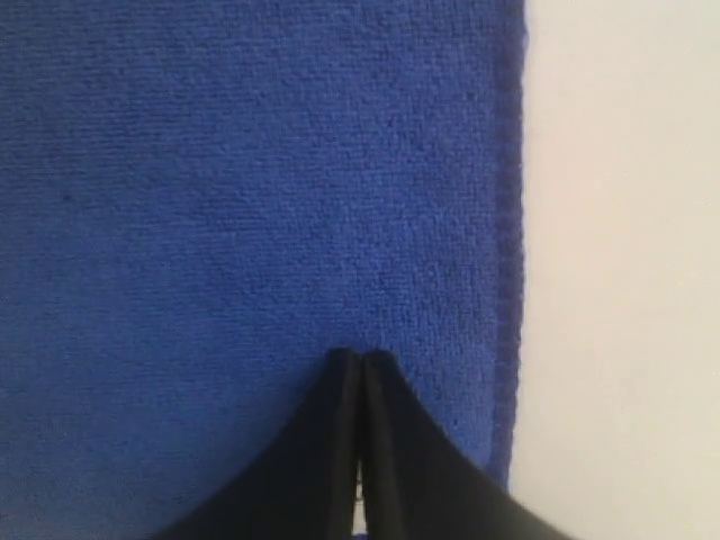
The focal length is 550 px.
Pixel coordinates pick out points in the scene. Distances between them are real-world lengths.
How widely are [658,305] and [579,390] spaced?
0.025 meters

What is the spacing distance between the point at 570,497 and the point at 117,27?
0.452 ft

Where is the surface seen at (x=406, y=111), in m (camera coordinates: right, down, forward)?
(0.009, -0.025, 0.106)

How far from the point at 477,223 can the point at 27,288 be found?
90 millimetres

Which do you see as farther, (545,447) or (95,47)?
(545,447)

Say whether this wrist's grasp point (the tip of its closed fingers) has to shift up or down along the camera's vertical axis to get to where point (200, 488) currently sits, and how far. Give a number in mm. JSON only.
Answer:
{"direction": "down", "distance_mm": 22}

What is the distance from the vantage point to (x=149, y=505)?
12.4cm

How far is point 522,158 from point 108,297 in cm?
8.8

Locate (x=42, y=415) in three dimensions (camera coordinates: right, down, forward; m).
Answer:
(-0.066, 0.036, 0.117)

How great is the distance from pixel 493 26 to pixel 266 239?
0.194 ft

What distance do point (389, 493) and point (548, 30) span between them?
89 mm

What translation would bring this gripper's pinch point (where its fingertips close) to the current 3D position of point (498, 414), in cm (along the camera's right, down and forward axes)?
(3.1, 0.5, 0.2)

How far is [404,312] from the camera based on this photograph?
115 mm

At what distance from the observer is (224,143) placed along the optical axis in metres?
0.105

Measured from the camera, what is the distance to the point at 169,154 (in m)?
0.105

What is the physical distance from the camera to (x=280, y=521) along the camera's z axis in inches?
2.38

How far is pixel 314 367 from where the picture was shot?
11.7 cm

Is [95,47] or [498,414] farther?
[498,414]

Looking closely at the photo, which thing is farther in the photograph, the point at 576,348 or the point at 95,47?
the point at 576,348

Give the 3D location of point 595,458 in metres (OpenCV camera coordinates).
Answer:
(0.054, 0.049, 0.128)

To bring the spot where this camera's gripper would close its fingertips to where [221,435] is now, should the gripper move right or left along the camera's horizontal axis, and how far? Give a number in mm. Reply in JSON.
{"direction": "left", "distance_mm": 29}

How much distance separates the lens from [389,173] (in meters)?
0.108

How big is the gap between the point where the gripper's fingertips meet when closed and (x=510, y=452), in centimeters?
3.8

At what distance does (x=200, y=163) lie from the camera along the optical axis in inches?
4.17

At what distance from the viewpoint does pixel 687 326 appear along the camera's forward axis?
122mm
